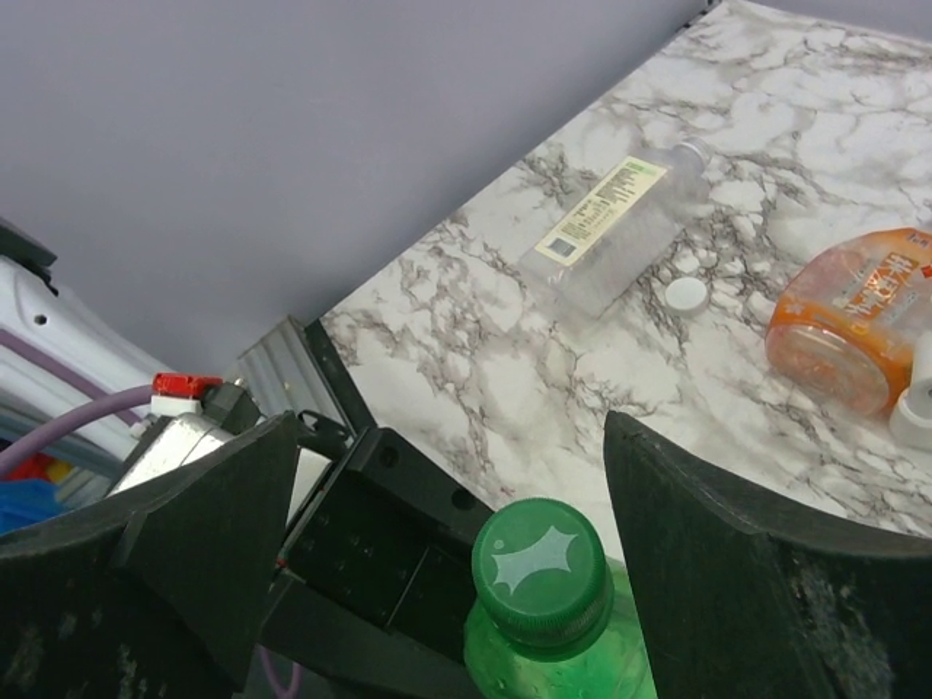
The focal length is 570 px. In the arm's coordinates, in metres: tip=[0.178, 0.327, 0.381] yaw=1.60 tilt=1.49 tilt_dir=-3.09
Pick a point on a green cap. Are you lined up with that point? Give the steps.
Green cap: at (542, 578)
Spot straight below the gripper: (650, 640)
Gap right in the picture ≈ 0.023 m, after correcting for the viewing angle (in raw pixels, the point is left of the landing spot)
Gap up in the picture ≈ -0.040 m, after correcting for the viewing angle (in raw pixels, the point is above the landing spot)
Picture right, in the arm's axes = (cos(yaw), sin(yaw)) = (cos(1.60), sin(1.60)) = (-0.029, 1.000)
Picture up, in the arm's axes = (-sin(yaw), cos(yaw)) = (-1.000, -0.029)
Move = gap right × picture right + gap up × picture up = 0.023 × (-0.029, 1.000) + (-0.040) × (-1.000, -0.029) = (0.039, 0.024) m
Goal = tip + move = (0.178, 0.327) + (0.039, 0.024) = (0.217, 0.351) m
Distance to move = √(0.039² + 0.024²) = 0.046 m
Lined up (within 0.02 m)? 0.046 ≥ 0.02, so no
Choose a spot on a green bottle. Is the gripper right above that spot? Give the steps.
Green bottle: at (551, 625)
Spot straight below the gripper: (650, 640)
Gap right in the picture ≈ 0.023 m, after correcting for the viewing angle (in raw pixels, the point is left of the landing spot)
Gap up in the picture ≈ -0.049 m, after correcting for the viewing angle (in raw pixels, the point is above the landing spot)
Picture right, in the arm's axes = (cos(yaw), sin(yaw)) = (cos(1.60), sin(1.60)) = (-0.029, 1.000)
Picture up, in the arm's axes = (-sin(yaw), cos(yaw)) = (-1.000, -0.029)
Move = gap right × picture right + gap up × picture up = 0.023 × (-0.029, 1.000) + (-0.049) × (-1.000, -0.029) = (0.048, 0.024) m
Goal = tip + move = (0.178, 0.327) + (0.048, 0.024) = (0.226, 0.351) m
Distance to move = √(0.048² + 0.024²) = 0.054 m
Lined up (within 0.02 m)? 0.054 ≥ 0.02, so no
